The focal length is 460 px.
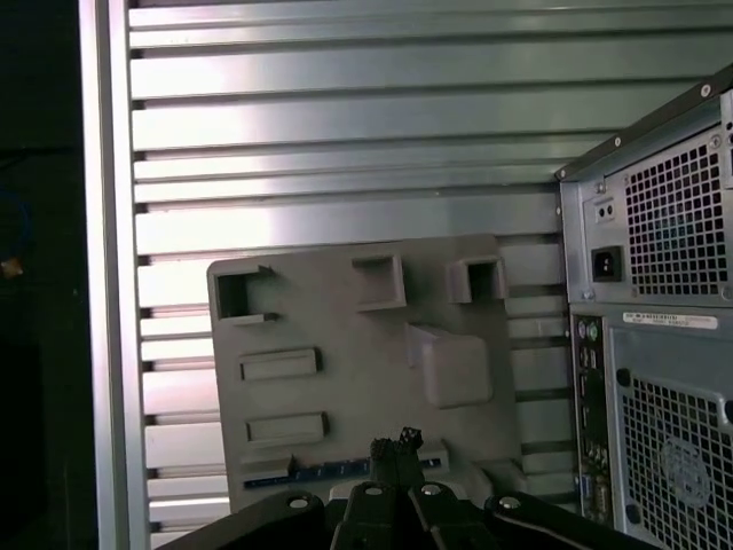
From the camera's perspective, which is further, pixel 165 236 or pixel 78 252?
pixel 78 252

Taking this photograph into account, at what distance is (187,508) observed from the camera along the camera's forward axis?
332 mm

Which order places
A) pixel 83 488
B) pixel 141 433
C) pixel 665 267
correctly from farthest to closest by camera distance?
pixel 83 488
pixel 141 433
pixel 665 267

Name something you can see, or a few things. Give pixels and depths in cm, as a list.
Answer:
- tray (344, 343): 33.2 cm

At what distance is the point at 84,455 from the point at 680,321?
1.285 meters

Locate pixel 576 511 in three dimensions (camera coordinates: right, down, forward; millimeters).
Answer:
(160, 174, 340)

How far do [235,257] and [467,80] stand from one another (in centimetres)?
22.3

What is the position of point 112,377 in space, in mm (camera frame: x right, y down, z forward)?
(-187, 71, 333)

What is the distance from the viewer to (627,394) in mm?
268

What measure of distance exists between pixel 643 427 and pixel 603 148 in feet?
0.549

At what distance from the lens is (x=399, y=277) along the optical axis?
297mm

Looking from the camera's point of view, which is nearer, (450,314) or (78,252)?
(450,314)

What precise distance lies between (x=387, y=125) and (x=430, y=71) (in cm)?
5.4

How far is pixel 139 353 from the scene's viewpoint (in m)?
0.336

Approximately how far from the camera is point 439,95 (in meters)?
0.347

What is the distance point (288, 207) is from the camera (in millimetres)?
341

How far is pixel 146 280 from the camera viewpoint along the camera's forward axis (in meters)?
0.337

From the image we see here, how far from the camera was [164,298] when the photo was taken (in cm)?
33.7
